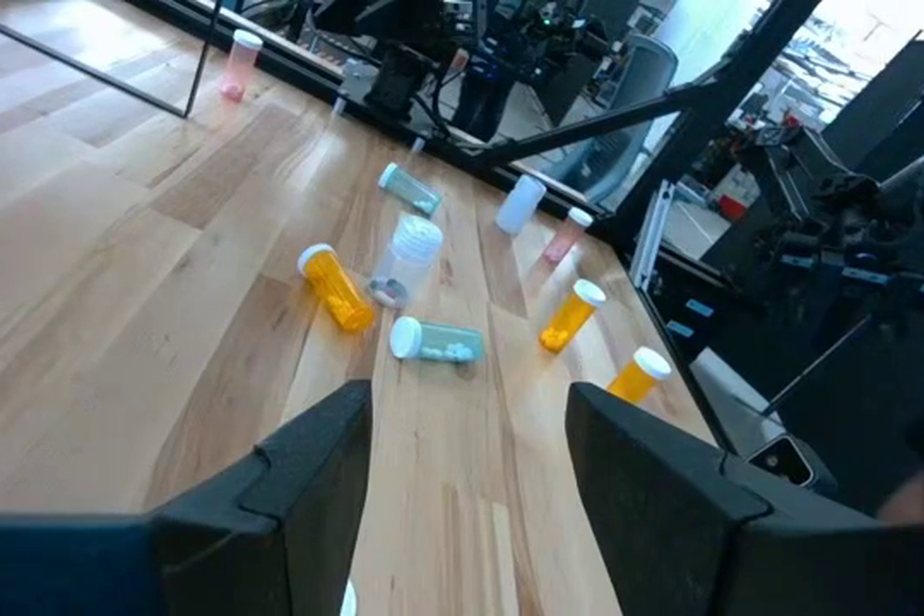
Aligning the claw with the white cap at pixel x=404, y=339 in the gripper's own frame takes 2.7 cm to the left and 8.4 cm down.
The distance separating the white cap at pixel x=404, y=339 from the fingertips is 25.2 cm.
